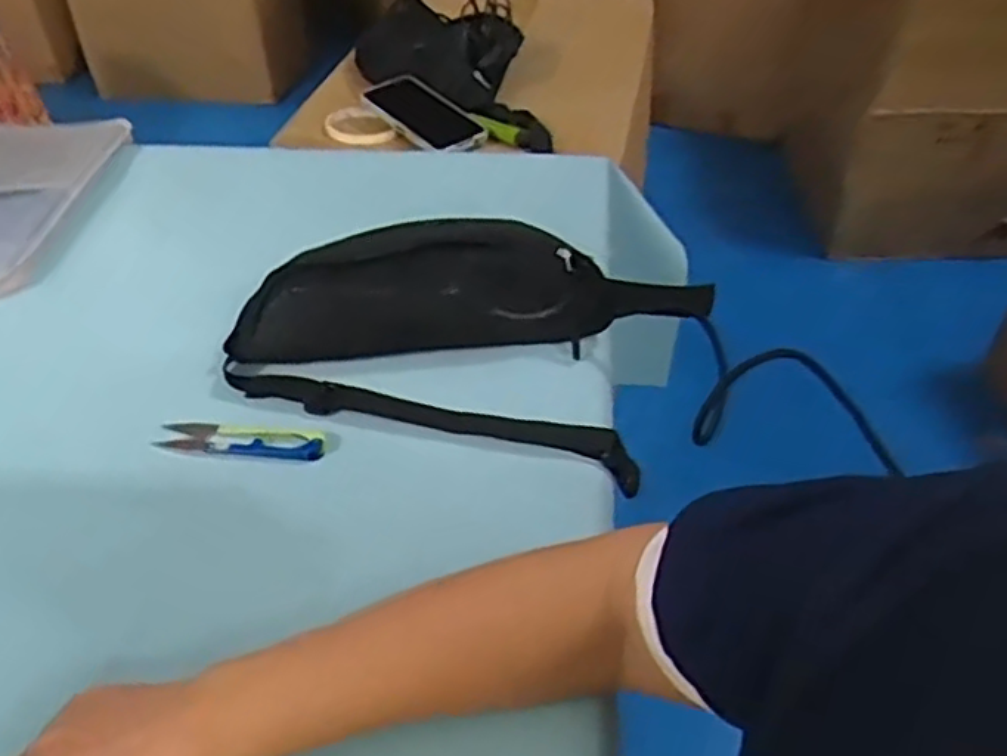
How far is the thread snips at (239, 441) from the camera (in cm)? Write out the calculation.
Edge pixels: (155, 441), (324, 454)
Real size ≈ 11.8 cm
Size in the image = sqrt((324 - 155)^2 + (454 - 441)^2) = 169 px
Focal length ≈ 850 px
Depth = focal length * real size / size in the image = 850 * 11.8 / 169 = 59.3 cm
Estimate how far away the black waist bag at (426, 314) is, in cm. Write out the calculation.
Edge pixels: (225, 361), (640, 471)
Real size ≈ 32.0 cm
Size in the image = sqrt((640 - 225)^2 + (471 - 361)^2) = 429 px
Depth = focal length * real size / size in the image = 850 * 32.0 / 429 = 63.4 cm
